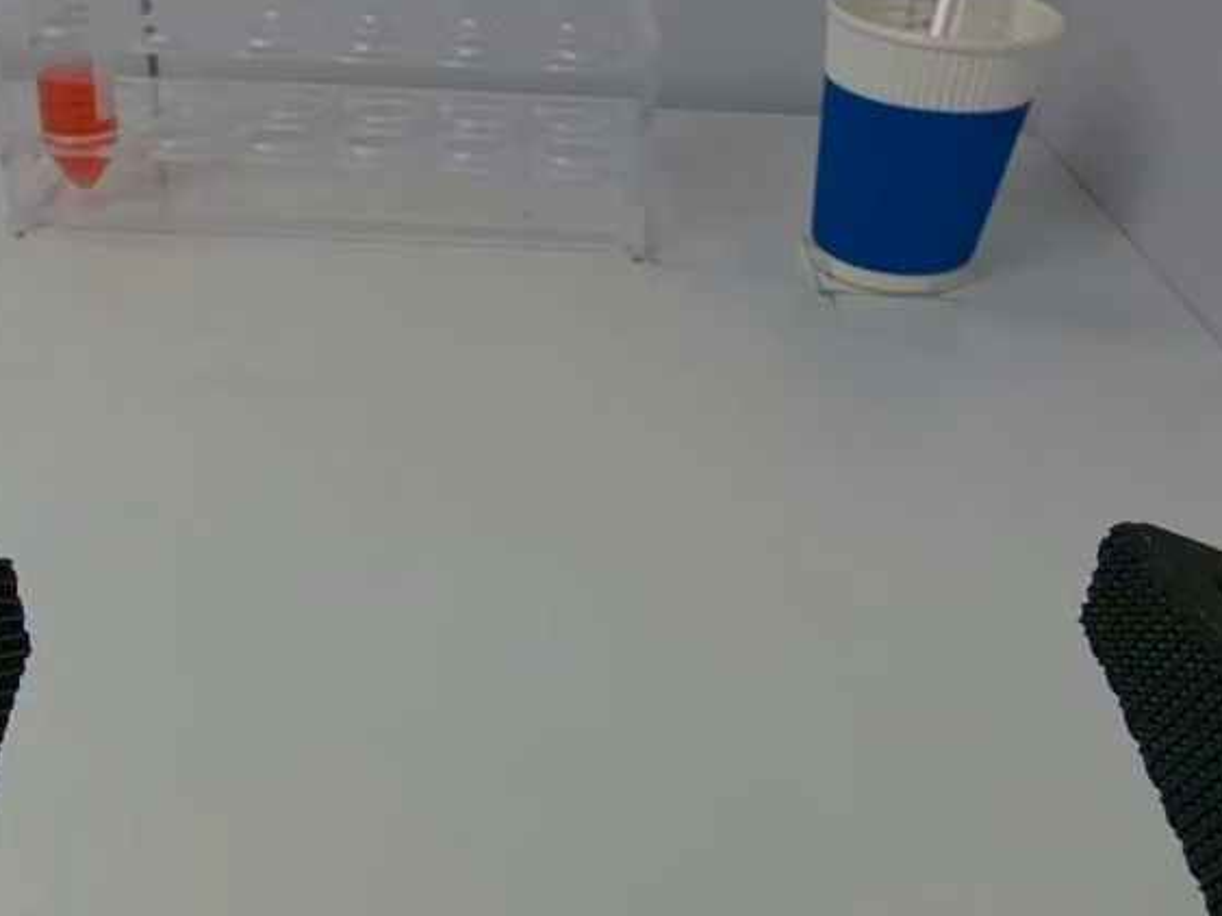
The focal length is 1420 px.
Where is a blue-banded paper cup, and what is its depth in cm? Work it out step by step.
Pixel: (923, 94)
Endpoints: (925, 292), (943, 38)
Size in the image = sqrt((943 - 925)**2 + (292 - 38)**2) = 255 px
Physical size ~ 8.8 cm
Depth = focal length * physical size / size in the image = 1420 * 8.8 / 255 = 49.0 cm
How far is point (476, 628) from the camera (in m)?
0.347
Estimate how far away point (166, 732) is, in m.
0.314
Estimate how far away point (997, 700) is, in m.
0.333
